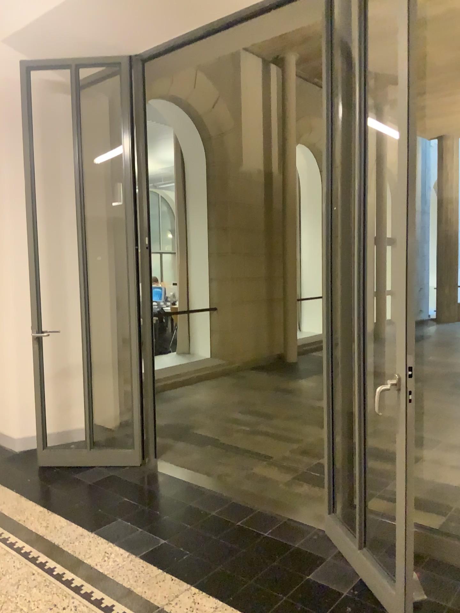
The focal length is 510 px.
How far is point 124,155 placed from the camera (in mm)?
3809

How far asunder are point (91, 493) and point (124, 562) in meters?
0.90

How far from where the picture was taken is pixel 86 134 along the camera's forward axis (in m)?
4.50

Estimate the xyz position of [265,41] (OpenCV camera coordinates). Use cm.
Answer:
(26, -183, 359)

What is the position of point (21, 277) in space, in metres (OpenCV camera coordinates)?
(-1.76, -0.19, 4.33)

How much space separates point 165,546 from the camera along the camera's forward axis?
9.06ft

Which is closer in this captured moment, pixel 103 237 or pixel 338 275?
pixel 338 275

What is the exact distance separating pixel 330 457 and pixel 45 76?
379 cm

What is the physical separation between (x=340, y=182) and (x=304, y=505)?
77.8 inches

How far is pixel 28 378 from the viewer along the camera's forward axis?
4.45 m

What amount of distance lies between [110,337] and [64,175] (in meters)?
1.50

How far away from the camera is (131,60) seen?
3719mm

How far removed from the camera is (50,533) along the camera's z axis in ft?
9.58

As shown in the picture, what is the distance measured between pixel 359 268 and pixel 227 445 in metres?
2.12

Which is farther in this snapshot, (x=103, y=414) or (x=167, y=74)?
(x=103, y=414)

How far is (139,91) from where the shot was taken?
12.4 ft

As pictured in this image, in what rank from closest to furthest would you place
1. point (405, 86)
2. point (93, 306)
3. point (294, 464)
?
point (405, 86) → point (294, 464) → point (93, 306)

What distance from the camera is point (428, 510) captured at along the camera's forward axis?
10.0 ft

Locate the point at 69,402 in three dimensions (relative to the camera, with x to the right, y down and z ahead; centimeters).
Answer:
(-142, 91, 453)

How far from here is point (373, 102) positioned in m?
2.22

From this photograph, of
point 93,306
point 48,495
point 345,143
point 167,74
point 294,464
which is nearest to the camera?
point 345,143

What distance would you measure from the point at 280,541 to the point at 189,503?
0.72 meters

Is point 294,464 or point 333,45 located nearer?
point 333,45
